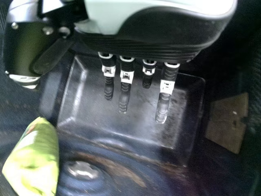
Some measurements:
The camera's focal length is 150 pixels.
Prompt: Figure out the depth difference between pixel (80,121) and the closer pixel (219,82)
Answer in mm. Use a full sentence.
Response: Pixel (80,121) is farther from the camera than pixel (219,82) by 137 mm.

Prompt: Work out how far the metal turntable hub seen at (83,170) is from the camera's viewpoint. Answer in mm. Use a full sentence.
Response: The distance from the camera to the metal turntable hub seen at (83,170) is 154 mm.

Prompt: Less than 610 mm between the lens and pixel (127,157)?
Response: yes

